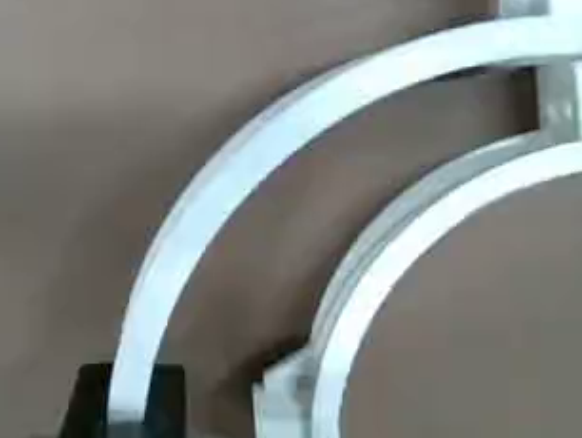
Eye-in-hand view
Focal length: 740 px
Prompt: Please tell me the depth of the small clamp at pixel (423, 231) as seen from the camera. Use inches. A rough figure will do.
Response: Approximately 6 inches.

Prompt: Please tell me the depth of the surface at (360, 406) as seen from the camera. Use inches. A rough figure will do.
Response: Approximately 7 inches.

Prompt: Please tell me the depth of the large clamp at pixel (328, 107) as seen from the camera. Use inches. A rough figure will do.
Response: Approximately 5 inches.

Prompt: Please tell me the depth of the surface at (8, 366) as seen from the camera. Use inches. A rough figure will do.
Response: Approximately 7 inches.

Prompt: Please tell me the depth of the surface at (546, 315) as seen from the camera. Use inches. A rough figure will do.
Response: Approximately 7 inches.

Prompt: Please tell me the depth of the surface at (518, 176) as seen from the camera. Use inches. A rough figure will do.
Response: Approximately 6 inches.

